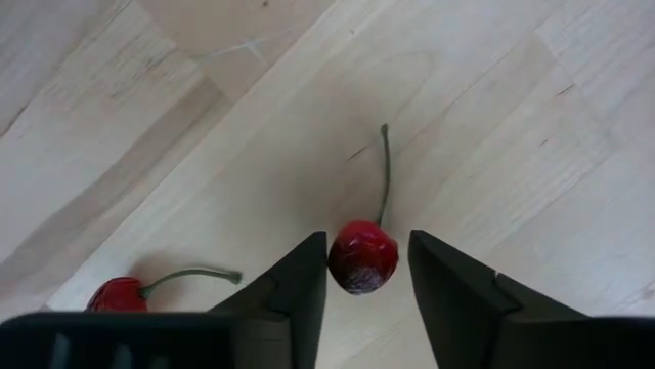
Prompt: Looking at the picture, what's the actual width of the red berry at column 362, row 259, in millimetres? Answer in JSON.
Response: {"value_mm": 19}

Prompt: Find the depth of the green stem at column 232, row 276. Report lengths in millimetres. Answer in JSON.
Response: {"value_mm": 104}

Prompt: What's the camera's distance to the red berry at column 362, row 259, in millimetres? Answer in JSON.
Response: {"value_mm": 92}

